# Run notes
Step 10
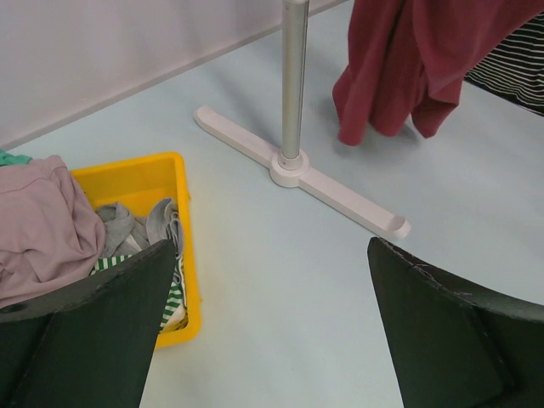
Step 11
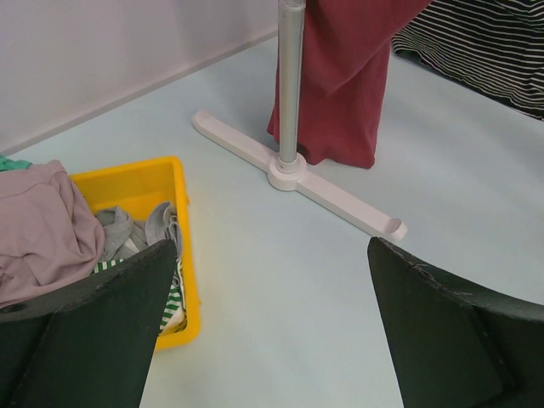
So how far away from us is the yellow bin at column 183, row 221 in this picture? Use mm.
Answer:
~406 mm
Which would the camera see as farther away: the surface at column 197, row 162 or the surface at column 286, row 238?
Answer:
the surface at column 197, row 162
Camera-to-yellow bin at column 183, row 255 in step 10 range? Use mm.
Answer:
~375 mm
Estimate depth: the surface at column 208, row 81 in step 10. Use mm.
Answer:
~612 mm
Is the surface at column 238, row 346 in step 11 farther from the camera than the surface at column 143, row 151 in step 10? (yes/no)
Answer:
no
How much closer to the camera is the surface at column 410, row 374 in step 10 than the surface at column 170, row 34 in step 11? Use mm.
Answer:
485 mm
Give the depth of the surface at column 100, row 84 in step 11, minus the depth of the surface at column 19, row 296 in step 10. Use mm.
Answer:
241 mm
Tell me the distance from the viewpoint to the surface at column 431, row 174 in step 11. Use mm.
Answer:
~505 mm
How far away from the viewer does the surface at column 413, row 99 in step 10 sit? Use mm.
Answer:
~398 mm
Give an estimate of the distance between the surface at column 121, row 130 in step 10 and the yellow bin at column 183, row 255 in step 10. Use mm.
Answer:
~300 mm
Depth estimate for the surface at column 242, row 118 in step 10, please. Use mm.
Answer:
~563 mm
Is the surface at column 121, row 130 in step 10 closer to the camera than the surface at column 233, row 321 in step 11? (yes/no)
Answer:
no
